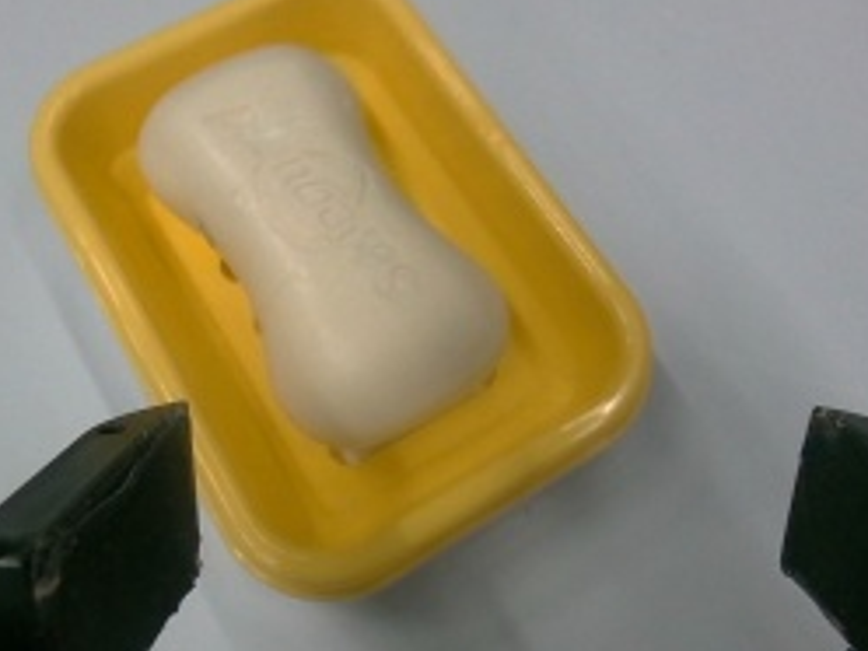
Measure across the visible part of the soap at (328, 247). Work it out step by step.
Actual span ≈ 9.1 cm
Opposite edges: (211, 63), (435, 414)
Span in the image = √((435 − 211)² + (414 − 63)²) = 416 px
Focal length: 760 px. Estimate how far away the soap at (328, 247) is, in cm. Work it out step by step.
Distance from the camera = focal length × actual span / span in the image = 760 × 9.1 / 416 = 16.6 cm
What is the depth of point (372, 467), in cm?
16.9
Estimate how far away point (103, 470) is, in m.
0.074
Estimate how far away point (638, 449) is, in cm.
18.5
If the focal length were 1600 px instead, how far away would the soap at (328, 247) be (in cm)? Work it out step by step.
Distance from the camera = focal length × actual span / span in the image = 1600 × 9.1 / 416 = 35.0 cm
